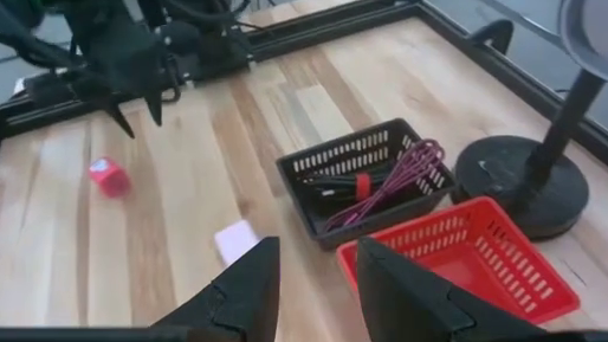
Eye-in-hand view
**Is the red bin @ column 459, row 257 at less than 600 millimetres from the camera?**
Yes

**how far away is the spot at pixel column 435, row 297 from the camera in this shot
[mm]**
70

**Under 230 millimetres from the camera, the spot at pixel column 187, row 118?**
No

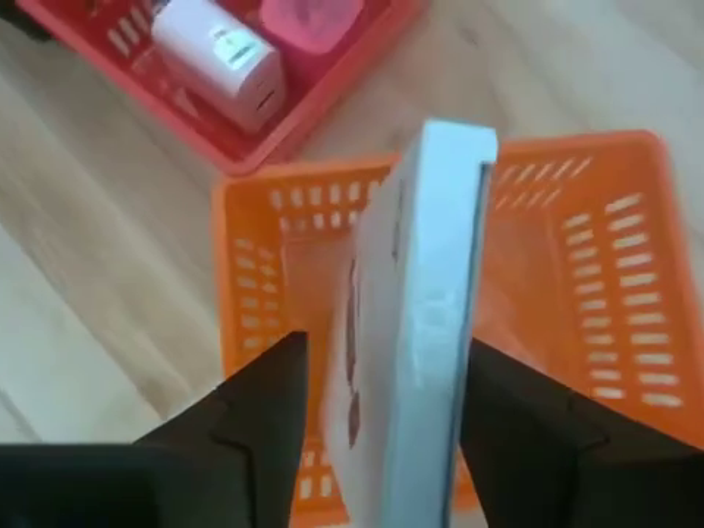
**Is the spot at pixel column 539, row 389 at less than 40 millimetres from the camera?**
No

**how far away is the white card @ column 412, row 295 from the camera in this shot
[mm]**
80

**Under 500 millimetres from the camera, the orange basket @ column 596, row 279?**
Yes

